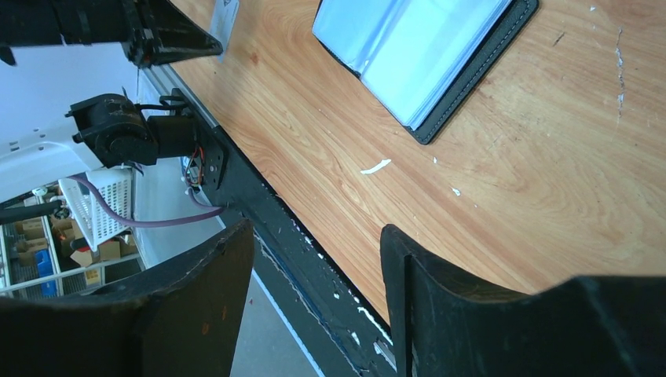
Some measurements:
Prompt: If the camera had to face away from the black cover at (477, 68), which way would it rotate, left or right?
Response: left

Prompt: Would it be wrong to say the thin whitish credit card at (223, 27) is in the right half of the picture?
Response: yes

